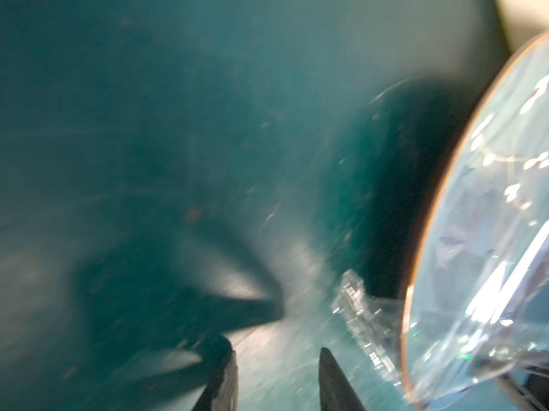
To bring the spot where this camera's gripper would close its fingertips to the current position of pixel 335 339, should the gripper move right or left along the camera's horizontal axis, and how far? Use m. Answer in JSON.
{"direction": "right", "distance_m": 0.031}

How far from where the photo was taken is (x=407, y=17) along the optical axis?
0.324 ft

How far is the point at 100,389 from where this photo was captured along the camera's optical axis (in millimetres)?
72

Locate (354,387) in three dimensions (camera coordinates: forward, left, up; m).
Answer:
(0.145, -0.052, -0.111)

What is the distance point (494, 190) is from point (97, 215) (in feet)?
0.608

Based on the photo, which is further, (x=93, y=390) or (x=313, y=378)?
(x=313, y=378)

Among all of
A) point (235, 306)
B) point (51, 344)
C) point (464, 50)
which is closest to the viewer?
point (51, 344)

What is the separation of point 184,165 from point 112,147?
0.018 metres

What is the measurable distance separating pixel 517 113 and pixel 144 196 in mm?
178

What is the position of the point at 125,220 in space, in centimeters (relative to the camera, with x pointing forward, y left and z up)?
(6.6, 4.2, -0.4)

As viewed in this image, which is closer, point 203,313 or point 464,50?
point 203,313

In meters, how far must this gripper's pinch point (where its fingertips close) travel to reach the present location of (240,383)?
0.026

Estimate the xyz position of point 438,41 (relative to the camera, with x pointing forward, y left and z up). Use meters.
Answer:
(0.111, -0.078, 0.073)

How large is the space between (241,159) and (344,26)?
0.060 metres

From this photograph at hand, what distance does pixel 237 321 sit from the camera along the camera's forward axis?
9.1cm

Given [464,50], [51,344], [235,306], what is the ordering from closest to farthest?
[51,344], [235,306], [464,50]

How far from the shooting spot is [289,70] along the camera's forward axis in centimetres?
8.0

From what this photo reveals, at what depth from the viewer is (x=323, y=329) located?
0.385 feet

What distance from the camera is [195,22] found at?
0.064 metres

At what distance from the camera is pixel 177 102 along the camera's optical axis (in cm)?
6.6

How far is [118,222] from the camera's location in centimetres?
6.5

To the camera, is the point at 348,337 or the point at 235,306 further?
the point at 348,337

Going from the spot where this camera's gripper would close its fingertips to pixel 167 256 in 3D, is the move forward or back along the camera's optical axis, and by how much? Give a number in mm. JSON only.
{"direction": "back", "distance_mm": 20}

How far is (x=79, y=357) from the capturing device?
0.068m

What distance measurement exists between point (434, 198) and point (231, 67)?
91 millimetres

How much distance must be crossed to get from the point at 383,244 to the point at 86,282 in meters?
0.128

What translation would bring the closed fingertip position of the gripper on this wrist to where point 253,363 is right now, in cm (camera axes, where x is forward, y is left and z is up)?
(0.6, 1.1, -1.2)
